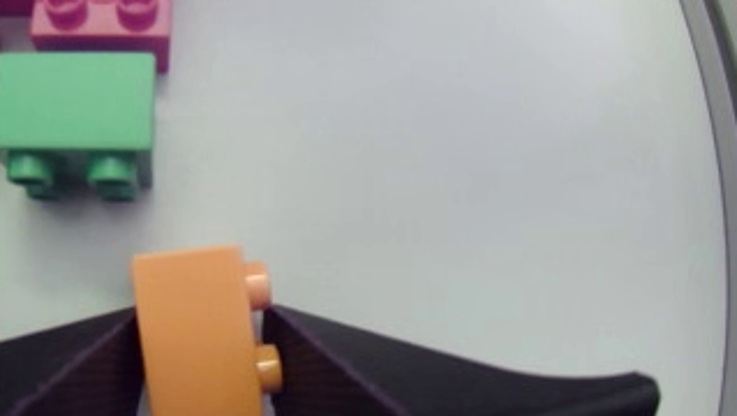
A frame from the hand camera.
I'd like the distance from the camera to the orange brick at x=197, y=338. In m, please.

0.086 m

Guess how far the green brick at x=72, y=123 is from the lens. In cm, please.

7.9 cm

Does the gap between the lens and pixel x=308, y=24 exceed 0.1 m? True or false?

true

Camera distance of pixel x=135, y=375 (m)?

0.090 m

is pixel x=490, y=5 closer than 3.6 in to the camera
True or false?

false

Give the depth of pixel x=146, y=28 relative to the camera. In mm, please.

100 mm

